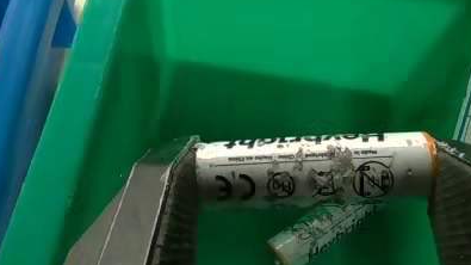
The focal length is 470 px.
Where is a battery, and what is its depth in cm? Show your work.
Position in the image: (309, 170)
Opposite edges: (314, 137), (317, 202)
Span in the image = sqrt((317 - 314)^2 + (202 - 137)^2) = 65 px
Real span ≈ 1.3 cm
Depth = focal length * real span / span in the image = 470 * 1.3 / 65 = 9.4 cm
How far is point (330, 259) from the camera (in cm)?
17.6
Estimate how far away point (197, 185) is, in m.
0.092
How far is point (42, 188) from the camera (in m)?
0.101
